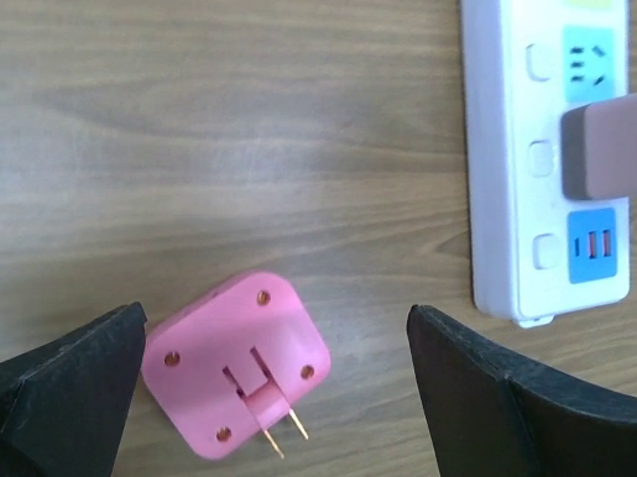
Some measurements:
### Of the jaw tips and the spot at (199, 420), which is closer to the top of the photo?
The jaw tips are nearer the top of the photo than the spot at (199, 420).

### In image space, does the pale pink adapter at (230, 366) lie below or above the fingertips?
In the picture, the pale pink adapter at (230, 366) is below the fingertips.

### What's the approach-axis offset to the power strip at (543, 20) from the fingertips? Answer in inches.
About 5.2 inches, forward only.

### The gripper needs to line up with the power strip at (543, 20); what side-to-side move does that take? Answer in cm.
11.4 centimetres right to line up with the power strip at (543, 20).

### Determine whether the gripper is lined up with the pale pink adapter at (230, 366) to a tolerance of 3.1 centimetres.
nope

